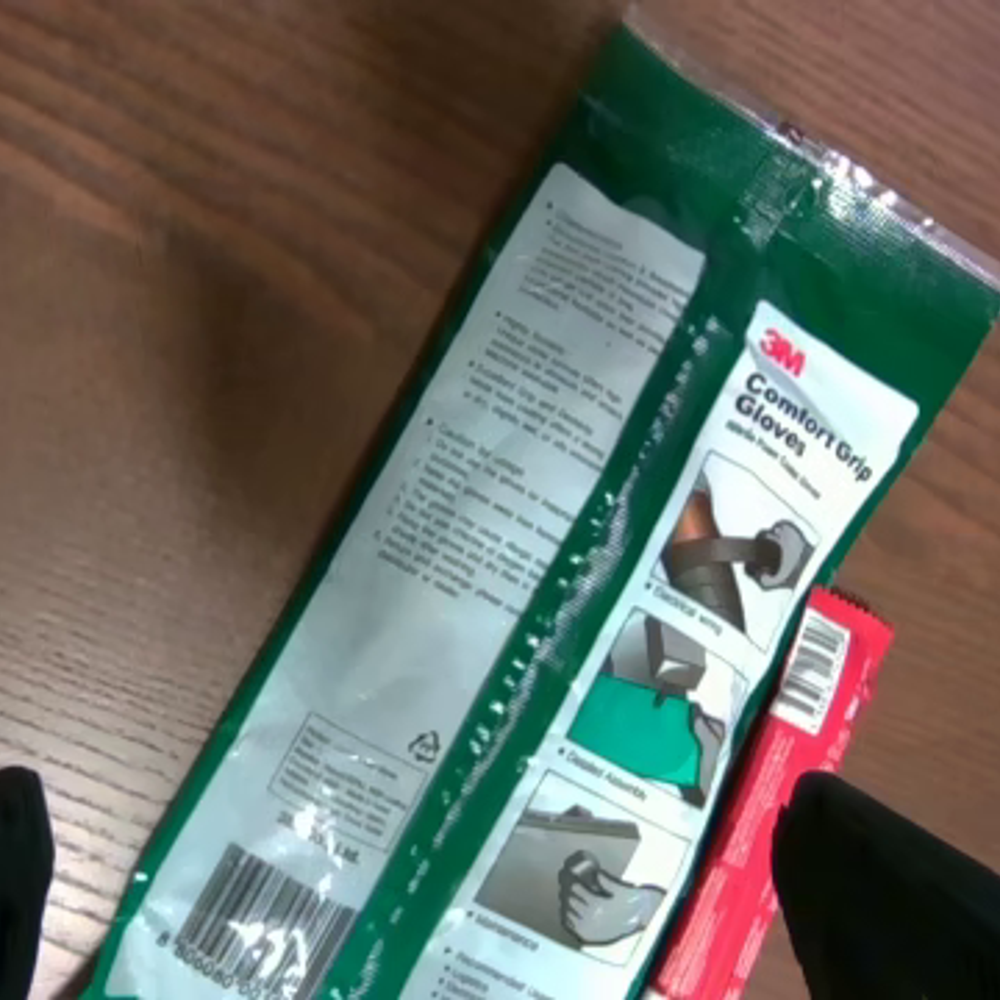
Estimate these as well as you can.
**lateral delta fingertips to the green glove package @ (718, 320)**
8 cm to the right to line up with the green glove package @ (718, 320).

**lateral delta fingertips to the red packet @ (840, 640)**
13 cm to the right to line up with the red packet @ (840, 640).

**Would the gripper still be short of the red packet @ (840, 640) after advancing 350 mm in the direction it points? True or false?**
False.

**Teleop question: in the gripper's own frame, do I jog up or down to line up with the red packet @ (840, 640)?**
In the end effector's frame, the vertical direction toward the red packet @ (840, 640) is down.

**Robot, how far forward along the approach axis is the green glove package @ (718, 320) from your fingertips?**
17 cm in the pointing direction.

